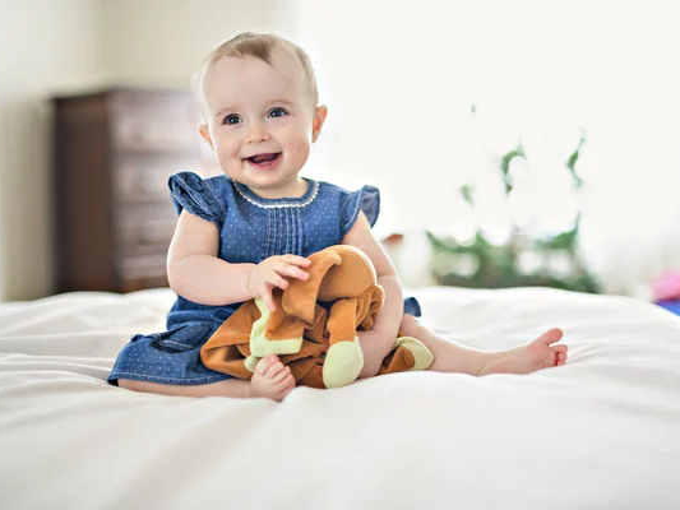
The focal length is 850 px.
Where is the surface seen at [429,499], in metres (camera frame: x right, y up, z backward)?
(0.08, -0.21, -0.73)

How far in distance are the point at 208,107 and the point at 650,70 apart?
338 centimetres

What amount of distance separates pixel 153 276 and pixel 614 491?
376 cm

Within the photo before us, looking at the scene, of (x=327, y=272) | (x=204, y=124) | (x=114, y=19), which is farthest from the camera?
(x=114, y=19)

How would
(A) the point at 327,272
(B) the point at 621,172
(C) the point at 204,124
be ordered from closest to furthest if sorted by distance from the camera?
(A) the point at 327,272 → (C) the point at 204,124 → (B) the point at 621,172

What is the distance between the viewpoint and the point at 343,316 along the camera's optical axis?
113 cm

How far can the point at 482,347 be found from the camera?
1.41 meters

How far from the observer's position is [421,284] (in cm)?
452

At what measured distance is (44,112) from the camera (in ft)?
14.9

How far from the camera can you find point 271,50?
1.28m

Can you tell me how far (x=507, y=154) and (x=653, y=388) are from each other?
3353mm

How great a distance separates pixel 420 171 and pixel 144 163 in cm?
142

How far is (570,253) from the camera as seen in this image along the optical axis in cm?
415

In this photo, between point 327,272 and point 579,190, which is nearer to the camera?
point 327,272

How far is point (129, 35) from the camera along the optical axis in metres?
5.01

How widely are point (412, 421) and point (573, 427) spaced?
17 cm

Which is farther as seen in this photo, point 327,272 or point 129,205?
point 129,205

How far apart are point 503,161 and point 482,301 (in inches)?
107

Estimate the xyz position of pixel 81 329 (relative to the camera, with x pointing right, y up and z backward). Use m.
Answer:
(-0.48, -0.14, -1.59)

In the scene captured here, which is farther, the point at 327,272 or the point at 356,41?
the point at 356,41

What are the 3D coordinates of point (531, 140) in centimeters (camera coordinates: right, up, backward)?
(96, 57, -424)

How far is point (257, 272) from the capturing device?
1.14 m

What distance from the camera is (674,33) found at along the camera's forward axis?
4090 mm
